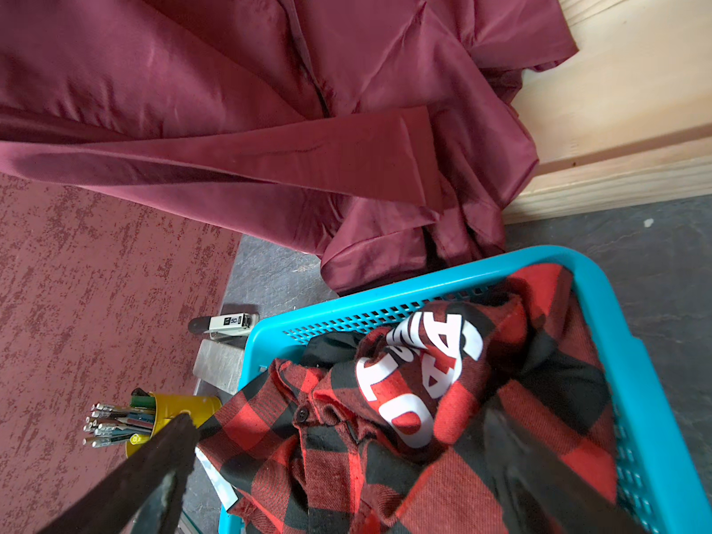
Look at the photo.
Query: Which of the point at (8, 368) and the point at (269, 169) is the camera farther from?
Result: The point at (8, 368).
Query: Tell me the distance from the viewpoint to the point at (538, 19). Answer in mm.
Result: 316 millimetres.
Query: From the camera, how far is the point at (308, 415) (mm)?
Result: 284 millimetres.
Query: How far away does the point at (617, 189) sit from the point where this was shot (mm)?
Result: 260 millimetres.
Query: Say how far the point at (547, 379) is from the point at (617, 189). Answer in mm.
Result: 174 millimetres.
